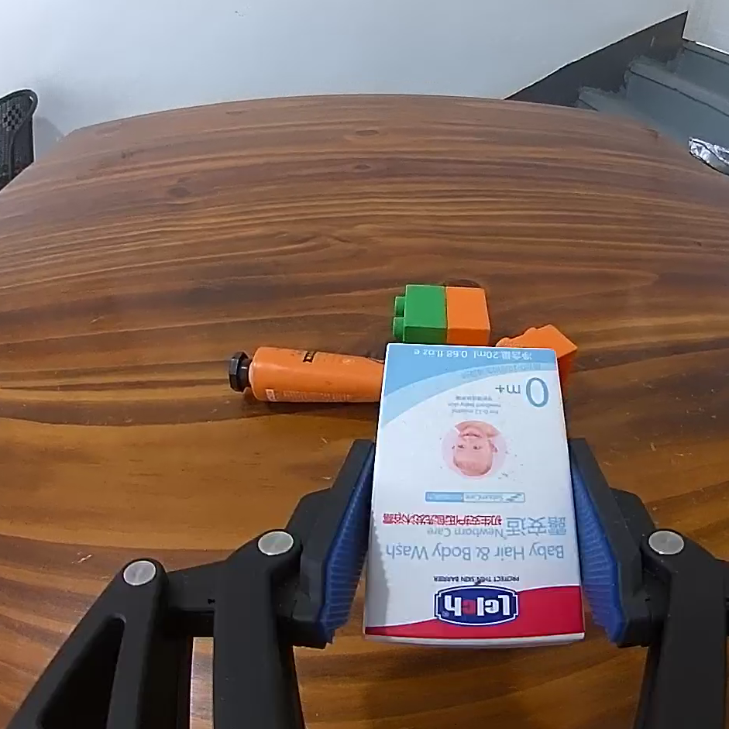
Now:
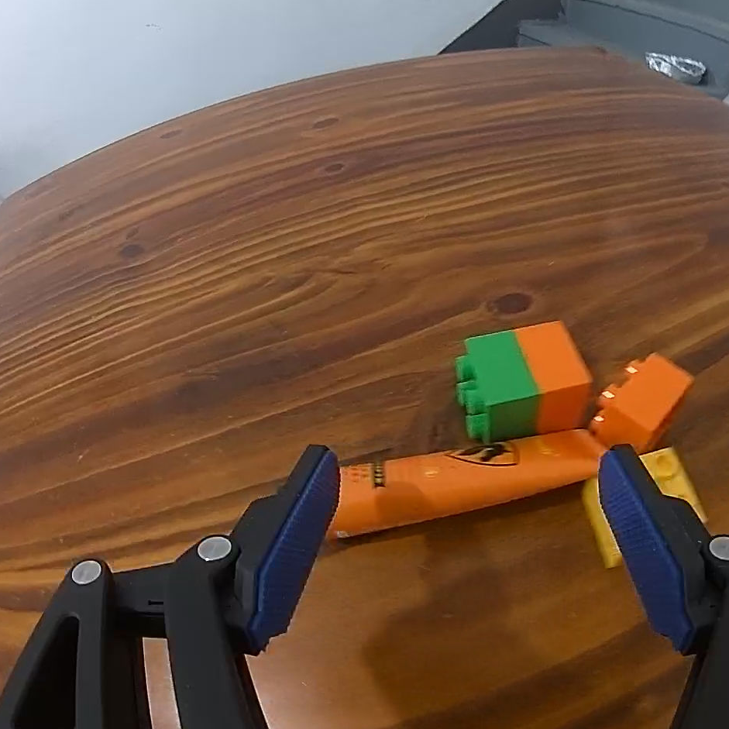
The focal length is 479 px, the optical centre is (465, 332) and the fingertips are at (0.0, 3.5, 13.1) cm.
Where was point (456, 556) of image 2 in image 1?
[351, 437]
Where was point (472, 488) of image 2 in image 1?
[372, 381]
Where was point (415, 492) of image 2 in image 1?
[330, 372]
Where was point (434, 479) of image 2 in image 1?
[347, 367]
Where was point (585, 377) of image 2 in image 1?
[486, 325]
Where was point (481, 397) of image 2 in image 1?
[402, 323]
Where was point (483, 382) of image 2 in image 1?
[408, 314]
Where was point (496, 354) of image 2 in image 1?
[425, 299]
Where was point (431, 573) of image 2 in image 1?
[329, 445]
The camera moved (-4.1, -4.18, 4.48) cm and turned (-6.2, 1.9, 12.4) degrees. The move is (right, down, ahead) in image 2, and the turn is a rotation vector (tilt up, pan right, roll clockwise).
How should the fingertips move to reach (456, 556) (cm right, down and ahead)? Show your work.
Match in image 1: (351, 437)
Lens distortion: too large to triangulate
Estimated depth ≈ 14.6 cm
Right of the camera ≈ -0.3 cm
Down from the camera ≈ 7.4 cm
Offset = (right, down, depth) - fingertips = (-0.3, 7.4, 14.6) - (0.0, 3.5, 13.1) = (-0.3, 3.9, 1.5) cm
Between the fingers? no
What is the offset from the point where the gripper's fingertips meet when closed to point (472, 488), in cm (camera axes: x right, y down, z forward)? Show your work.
Match in image 1: (372, 381)
Lens distortion: small
With the camera's turn undone = (372, 381) rotated by (6.2, -1.9, -12.4) degrees = (363, 350)
Shift in y = 350 - 488 = -138 px
Pixels from centre = 350 - 332 = 18 px
Depth = (focal length · move down - pixels from centre · move ahead) / shift = (479 · (-4.18) - 18 · 4.48) / (-138) = (-2002.22 - 80.64) / (-138) = -2082.86 / (-138) = 15.1 cm
Right of the camera ≈ 0.2 cm
Down from the camera ≈ 5.1 cm
Offset = (right, down, depth) - fingertips = (0.2, 5.1, 15.1) - (0.0, 3.5, 13.1) = (0.2, 1.6, 2.0) cm
Between the fingers? no
